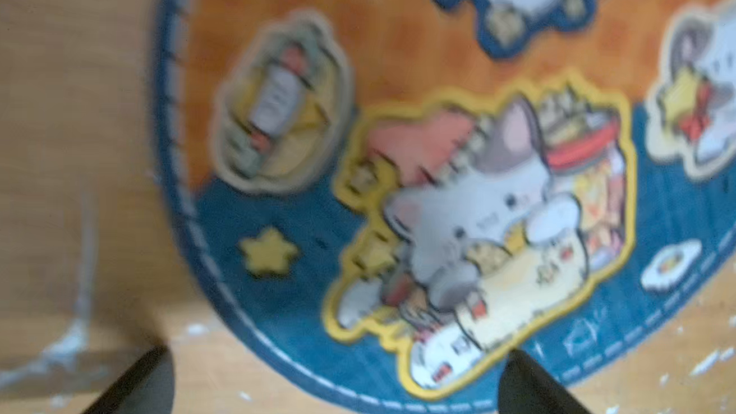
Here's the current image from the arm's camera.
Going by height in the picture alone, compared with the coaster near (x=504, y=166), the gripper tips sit lower.
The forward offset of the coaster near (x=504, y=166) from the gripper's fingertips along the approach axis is 22 mm.
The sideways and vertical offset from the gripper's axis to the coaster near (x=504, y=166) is 47 mm to the right and 42 mm up.
